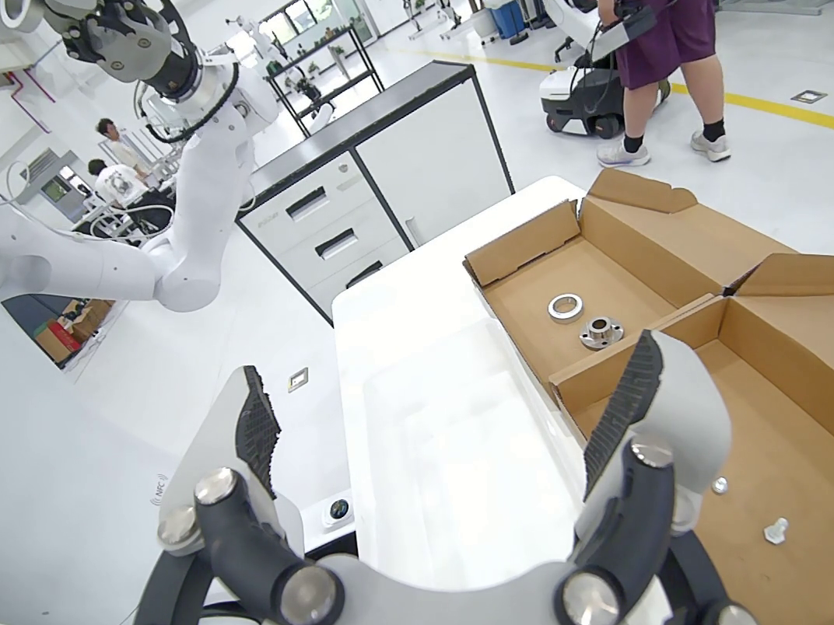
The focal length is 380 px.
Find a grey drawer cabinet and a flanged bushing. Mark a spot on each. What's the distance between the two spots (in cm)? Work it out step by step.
Grey drawer cabinet: at (380, 179), depth ≈ 102.5 cm
Flanged bushing: at (598, 331), depth ≈ 48.9 cm
Gap in the image plane ≈ 58.6 cm
Depth gap = 102.5 - 48.9 = 53.6 cm
Distance = √(gap in the image plane² + depth gap²) = √(58.6² + 53.6²) = 79.4 cm
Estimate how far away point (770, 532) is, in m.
0.30
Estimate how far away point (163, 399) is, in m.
2.25
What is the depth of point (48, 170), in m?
4.60
